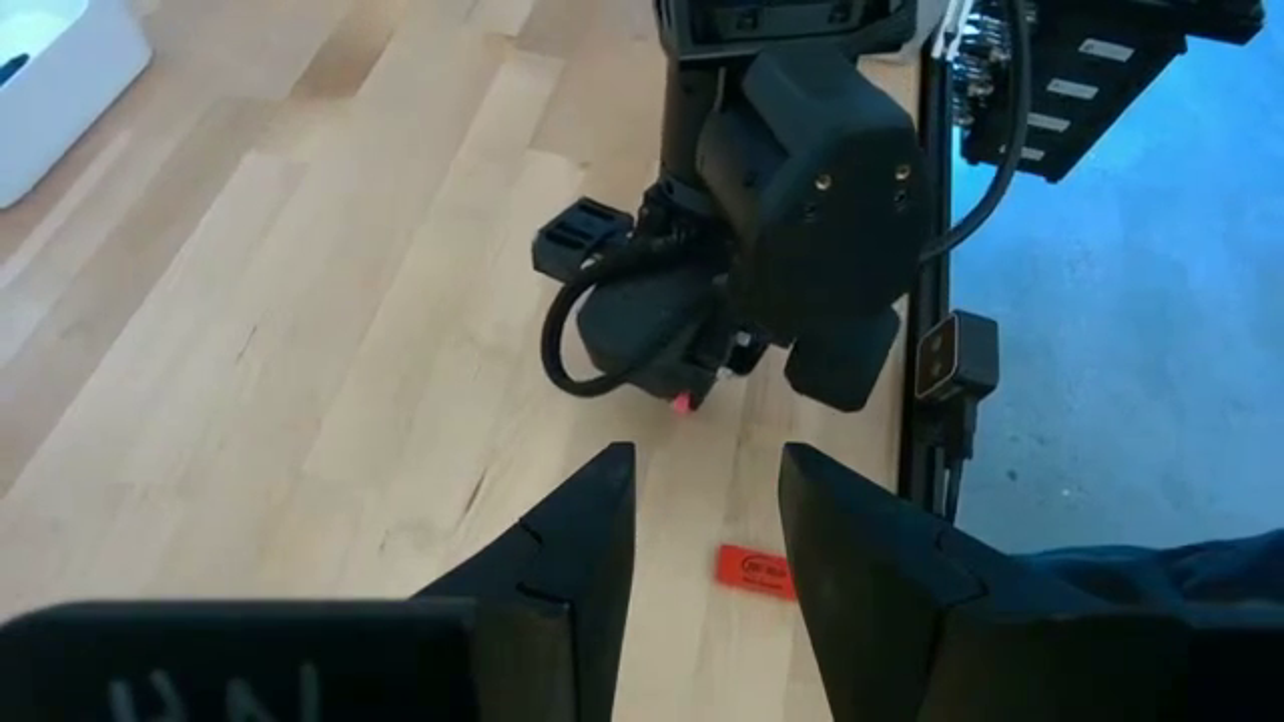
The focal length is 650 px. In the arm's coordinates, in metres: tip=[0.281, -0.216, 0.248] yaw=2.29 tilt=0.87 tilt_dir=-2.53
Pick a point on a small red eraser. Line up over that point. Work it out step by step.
Small red eraser: pixel (751, 570)
Going straight down, the gripper lands at: (609, 647)
Gap right in the picture: about 0.075 m
Gap up in the picture: about 0.038 m
Picture right, in the arm's axes = (cos(yaw), sin(yaw)) = (cos(2.29), sin(2.29)) = (-0.659, 0.752)
Picture up, in the arm's axes = (-sin(yaw), cos(yaw)) = (-0.752, -0.659)
Move = gap right * picture right + gap up * picture up = 0.075 * (-0.659, 0.752) + 0.038 * (-0.752, -0.659) = (-0.078, 0.031) m
New position = tip + move = (0.281, -0.216) + (-0.078, 0.031) = (0.203, -0.185) m
Length of the move = sqrt((-0.078)^2 + 0.031^2) = 0.084 m
Lined up already (within 0.02 m)? 0.084 >= 0.02, so no
